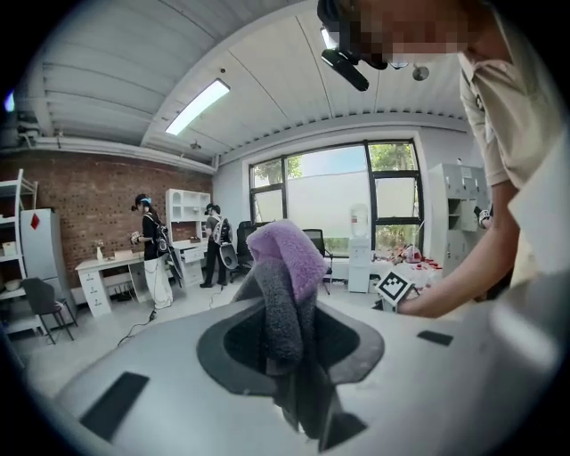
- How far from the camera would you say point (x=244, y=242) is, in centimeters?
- Around 288.3 centimeters
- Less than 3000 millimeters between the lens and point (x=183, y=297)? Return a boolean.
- True
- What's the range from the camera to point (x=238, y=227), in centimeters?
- Around 295.7 centimeters
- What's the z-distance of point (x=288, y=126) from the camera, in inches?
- Around 86.8 inches
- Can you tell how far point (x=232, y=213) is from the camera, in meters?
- Around 3.186 meters
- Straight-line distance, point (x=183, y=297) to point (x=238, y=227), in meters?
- Around 1.788 meters
